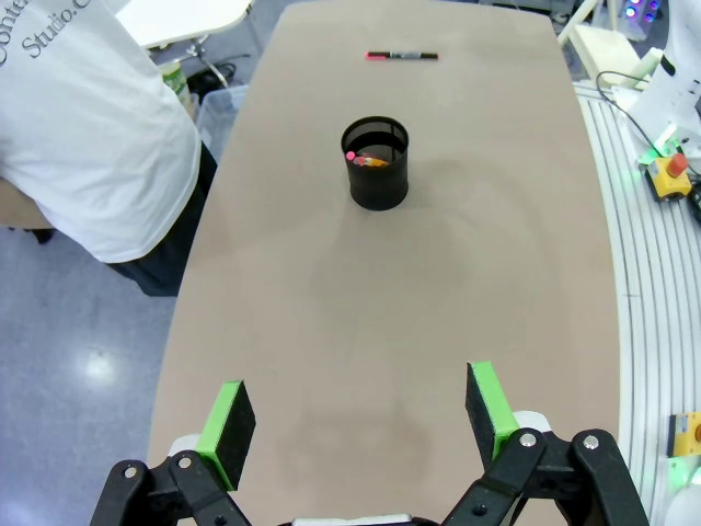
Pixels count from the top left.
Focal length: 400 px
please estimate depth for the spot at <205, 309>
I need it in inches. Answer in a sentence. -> In this image, the depth of the spot at <205, 309> is roughly 20.1 in.
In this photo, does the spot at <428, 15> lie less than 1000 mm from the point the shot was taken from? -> yes
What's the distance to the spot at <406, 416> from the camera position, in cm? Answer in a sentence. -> Along the camera's viewing axis, the spot at <406, 416> is 43.6 cm out.
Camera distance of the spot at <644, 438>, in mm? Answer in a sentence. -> The spot at <644, 438> is at a depth of 495 mm.
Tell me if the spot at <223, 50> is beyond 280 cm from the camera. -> no
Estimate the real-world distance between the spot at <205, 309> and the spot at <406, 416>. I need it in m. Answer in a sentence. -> A straight line from the spot at <205, 309> to the spot at <406, 416> would be 0.296 m long.
